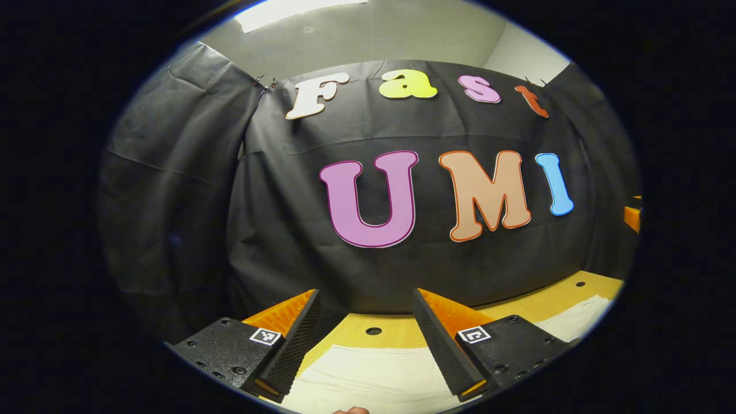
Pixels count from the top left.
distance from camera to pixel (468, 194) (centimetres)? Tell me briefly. Approximately 48 cm.
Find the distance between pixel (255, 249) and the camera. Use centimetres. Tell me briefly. 57 cm from the camera.
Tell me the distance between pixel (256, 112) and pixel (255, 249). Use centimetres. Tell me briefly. Roughly 70 cm in a straight line.
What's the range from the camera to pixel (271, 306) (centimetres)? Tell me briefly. Approximately 55 cm.
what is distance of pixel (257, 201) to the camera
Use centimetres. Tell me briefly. Depth: 58 cm.
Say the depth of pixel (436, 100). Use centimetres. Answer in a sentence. It's about 56 cm away.
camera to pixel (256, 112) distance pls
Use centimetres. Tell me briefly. Roughly 64 cm from the viewpoint.
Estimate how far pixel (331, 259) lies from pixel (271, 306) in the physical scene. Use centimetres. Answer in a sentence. I'd say 35 cm.
